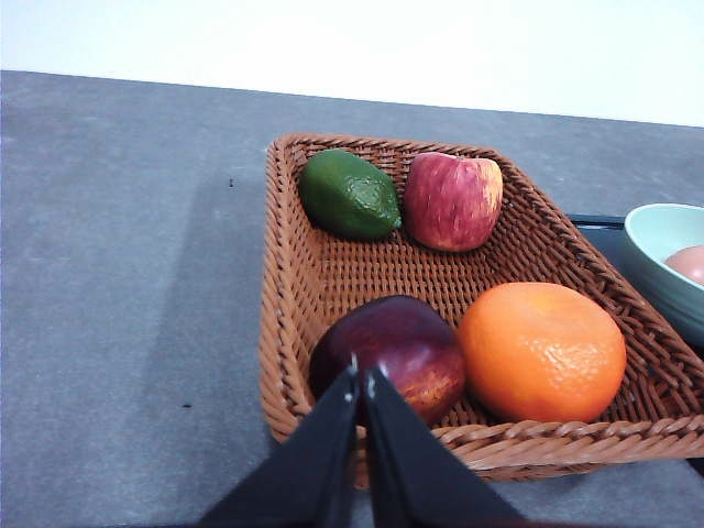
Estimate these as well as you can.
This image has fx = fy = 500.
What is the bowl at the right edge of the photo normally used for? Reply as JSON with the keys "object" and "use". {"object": "bowl", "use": "holding or serving food"}
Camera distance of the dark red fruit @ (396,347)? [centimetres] 20.2 cm from the camera.
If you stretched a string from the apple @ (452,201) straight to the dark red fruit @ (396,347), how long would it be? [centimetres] They're about 16.0 cm apart.
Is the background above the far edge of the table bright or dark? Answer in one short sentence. The background above the table's far edge is very bright.
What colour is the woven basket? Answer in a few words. Reddish brown
